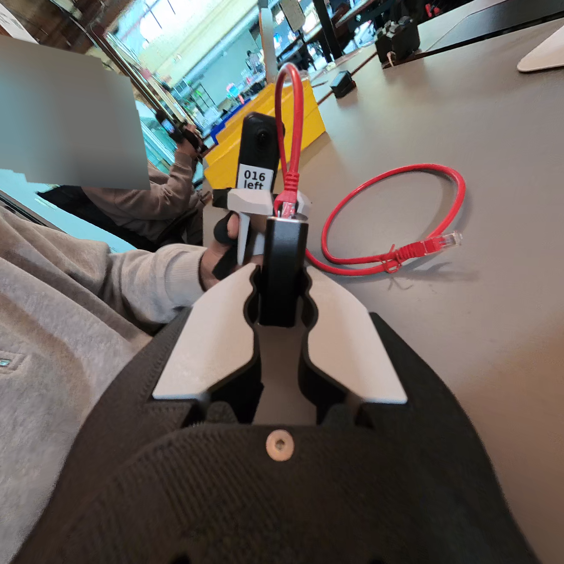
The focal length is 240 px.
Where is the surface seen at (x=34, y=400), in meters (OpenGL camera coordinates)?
(-0.213, -0.102, -0.204)

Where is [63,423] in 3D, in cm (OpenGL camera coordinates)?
(-19.4, -12.5, -20.9)

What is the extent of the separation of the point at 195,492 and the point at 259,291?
0.093m

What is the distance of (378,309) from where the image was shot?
7.50 inches

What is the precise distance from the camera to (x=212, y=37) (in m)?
4.814

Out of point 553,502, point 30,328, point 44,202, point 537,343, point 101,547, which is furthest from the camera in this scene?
point 44,202

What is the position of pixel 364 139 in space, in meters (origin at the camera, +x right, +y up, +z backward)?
(0.138, 0.237, -0.392)

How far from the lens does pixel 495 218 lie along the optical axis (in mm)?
179

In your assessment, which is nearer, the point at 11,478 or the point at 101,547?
the point at 101,547

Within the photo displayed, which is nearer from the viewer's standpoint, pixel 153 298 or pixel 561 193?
pixel 561 193

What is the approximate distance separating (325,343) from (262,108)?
0.791 m

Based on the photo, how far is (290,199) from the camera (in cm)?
12.9

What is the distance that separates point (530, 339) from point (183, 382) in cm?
17.2

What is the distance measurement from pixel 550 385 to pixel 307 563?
14.6 cm

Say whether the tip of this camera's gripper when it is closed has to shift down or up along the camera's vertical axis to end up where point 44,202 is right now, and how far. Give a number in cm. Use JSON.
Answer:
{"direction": "up", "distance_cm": 103.2}

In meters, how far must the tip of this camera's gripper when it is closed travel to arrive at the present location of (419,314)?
0.106

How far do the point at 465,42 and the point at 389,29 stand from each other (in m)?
0.240

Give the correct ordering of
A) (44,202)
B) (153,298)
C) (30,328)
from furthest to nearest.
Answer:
(44,202)
(153,298)
(30,328)

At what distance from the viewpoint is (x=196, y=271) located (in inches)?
12.38

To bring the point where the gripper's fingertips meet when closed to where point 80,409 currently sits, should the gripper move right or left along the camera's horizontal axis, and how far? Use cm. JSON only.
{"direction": "left", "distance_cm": 19.1}

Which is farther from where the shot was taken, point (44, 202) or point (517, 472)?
point (44, 202)

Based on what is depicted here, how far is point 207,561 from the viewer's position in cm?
3.7

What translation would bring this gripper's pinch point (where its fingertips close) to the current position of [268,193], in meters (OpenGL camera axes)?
(-0.008, 0.050, -0.008)

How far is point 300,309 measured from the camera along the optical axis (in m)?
0.245

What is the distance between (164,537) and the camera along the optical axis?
3.9 centimetres

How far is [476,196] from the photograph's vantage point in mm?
201
